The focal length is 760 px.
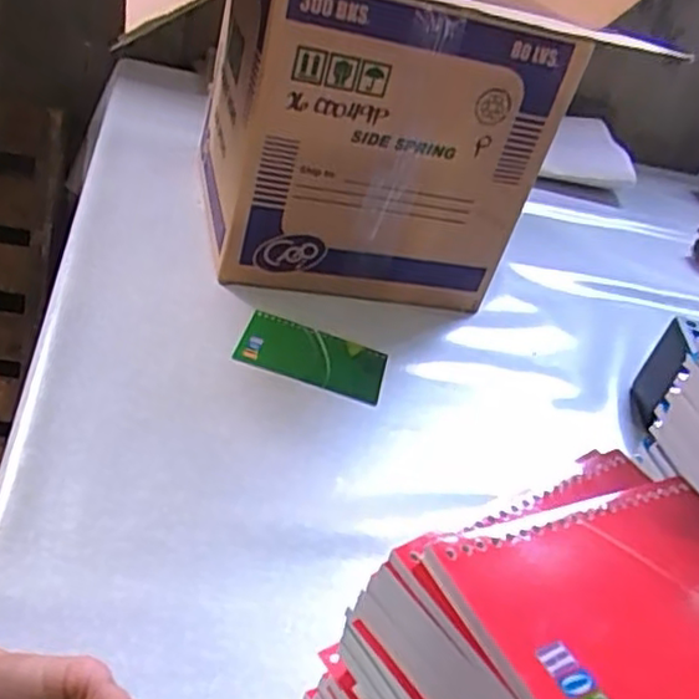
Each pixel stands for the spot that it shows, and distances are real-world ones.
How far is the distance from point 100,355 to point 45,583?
217 mm

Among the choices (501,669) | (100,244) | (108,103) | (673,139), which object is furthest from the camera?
(673,139)

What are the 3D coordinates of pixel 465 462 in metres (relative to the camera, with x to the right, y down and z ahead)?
(0.095, 0.094, 0.635)

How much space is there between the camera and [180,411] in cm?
56.9

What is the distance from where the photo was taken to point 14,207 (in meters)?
1.25

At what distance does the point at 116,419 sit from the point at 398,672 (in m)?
0.35

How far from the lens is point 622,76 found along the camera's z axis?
1.33m

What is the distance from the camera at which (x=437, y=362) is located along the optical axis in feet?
2.39

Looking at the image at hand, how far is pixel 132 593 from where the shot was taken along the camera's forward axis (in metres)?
0.43

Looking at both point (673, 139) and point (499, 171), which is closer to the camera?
point (499, 171)

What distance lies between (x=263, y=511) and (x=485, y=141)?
39.4 centimetres

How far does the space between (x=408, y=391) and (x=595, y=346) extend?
25.1 centimetres

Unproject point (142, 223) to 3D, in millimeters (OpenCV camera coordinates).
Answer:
(-216, -131, 779)

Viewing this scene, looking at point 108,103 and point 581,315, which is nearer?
point 581,315

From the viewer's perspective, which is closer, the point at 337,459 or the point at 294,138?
the point at 337,459

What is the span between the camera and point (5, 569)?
41.9 cm

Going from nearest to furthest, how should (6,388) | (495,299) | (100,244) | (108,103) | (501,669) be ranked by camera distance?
(501,669), (100,244), (495,299), (108,103), (6,388)

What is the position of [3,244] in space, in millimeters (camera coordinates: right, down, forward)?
(-596, -180, 1273)

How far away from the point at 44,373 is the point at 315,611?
27.1 centimetres

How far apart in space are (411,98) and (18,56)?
0.87 m

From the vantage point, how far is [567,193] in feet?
3.96

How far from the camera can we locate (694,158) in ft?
5.09

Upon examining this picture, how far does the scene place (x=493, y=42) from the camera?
640 mm
